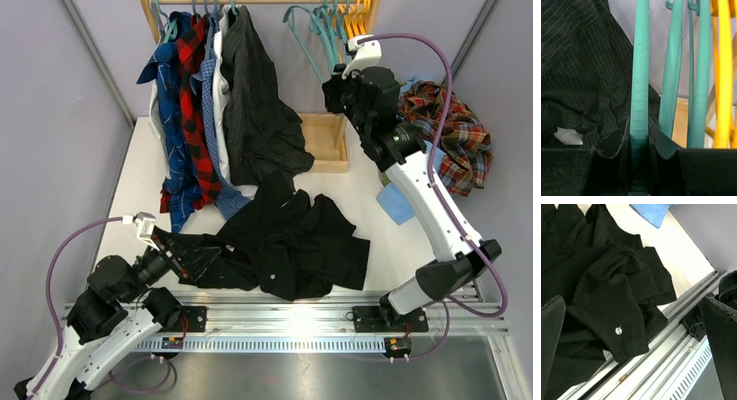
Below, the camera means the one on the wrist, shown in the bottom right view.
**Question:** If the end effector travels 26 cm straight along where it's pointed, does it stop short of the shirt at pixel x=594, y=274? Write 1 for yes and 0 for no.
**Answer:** 0

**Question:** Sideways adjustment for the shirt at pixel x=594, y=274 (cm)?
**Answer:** left by 6

